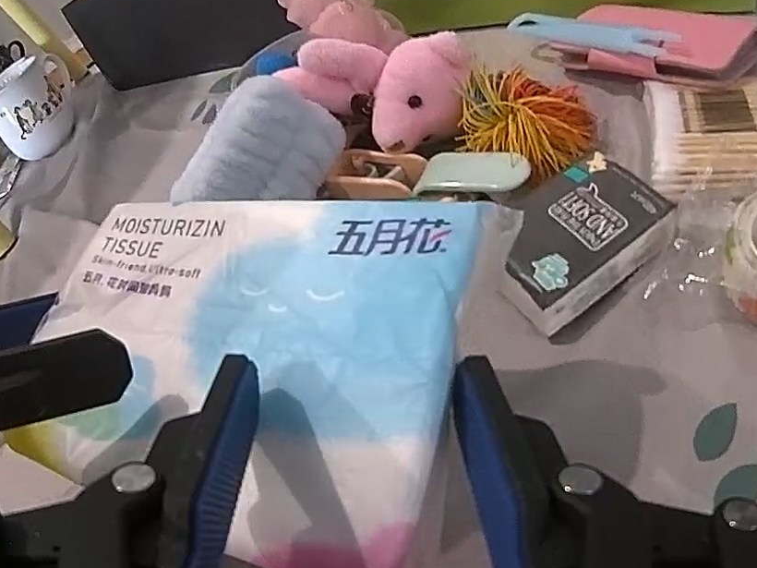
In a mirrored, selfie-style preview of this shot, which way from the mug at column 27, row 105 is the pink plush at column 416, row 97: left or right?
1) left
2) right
1) left
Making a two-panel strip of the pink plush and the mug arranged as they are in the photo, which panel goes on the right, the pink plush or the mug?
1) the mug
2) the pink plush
2) the pink plush
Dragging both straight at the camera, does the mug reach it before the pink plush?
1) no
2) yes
1) no
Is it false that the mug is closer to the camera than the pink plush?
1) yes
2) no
1) yes
